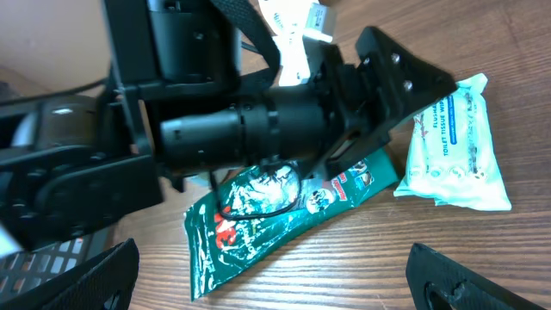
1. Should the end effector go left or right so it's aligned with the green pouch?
left
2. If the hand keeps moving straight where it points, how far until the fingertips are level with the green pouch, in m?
~0.199 metres
